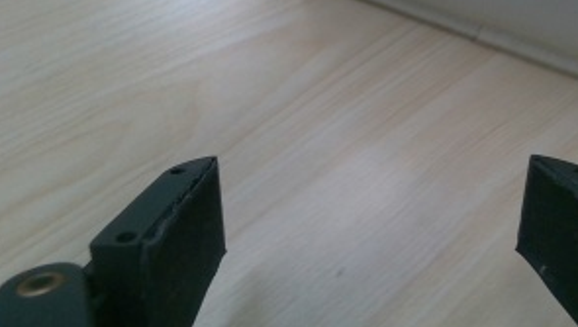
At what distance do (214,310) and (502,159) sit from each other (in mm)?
114

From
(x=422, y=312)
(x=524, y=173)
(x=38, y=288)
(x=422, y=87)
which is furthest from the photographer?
(x=422, y=87)

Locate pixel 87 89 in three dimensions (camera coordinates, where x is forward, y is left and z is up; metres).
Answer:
(0.177, 0.080, 0.030)

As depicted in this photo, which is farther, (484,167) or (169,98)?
(169,98)

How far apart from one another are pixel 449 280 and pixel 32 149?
154 mm

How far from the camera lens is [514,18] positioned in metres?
0.168

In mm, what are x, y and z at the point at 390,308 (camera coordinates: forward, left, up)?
(128, -31, -44)

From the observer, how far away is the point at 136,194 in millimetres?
153

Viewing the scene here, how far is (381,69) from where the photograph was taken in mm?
177

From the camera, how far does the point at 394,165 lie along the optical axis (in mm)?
154

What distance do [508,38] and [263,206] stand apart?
128 millimetres

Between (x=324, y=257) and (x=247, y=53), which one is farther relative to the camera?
(x=247, y=53)

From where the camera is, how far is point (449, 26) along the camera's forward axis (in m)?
0.185

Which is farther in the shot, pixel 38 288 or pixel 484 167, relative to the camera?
pixel 484 167

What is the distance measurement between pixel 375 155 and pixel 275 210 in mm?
42

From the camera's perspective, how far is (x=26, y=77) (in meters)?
0.182

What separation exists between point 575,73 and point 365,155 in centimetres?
10.1

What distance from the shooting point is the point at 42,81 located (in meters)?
0.180

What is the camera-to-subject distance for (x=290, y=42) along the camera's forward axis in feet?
0.612

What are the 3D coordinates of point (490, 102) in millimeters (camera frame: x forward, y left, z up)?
(166, -83, 25)

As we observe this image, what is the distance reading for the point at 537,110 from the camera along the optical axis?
16.3 centimetres

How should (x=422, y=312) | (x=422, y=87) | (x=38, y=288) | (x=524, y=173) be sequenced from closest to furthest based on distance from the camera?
(x=38, y=288) < (x=422, y=312) < (x=524, y=173) < (x=422, y=87)

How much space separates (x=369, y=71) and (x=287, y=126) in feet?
0.145
